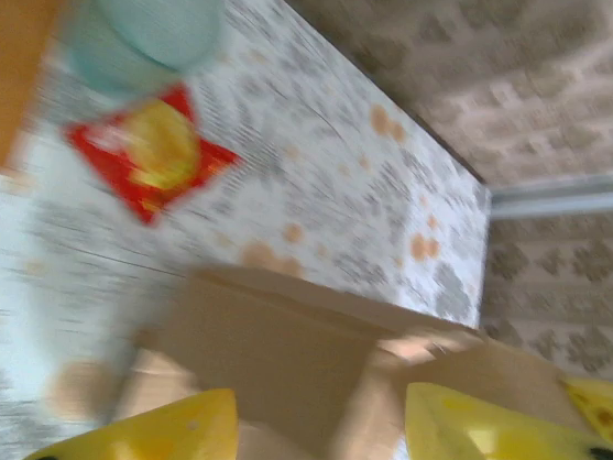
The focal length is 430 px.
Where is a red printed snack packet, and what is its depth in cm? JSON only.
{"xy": [146, 150], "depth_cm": 30.6}
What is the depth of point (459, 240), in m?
0.69
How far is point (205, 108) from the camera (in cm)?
36.7
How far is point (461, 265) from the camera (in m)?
0.69
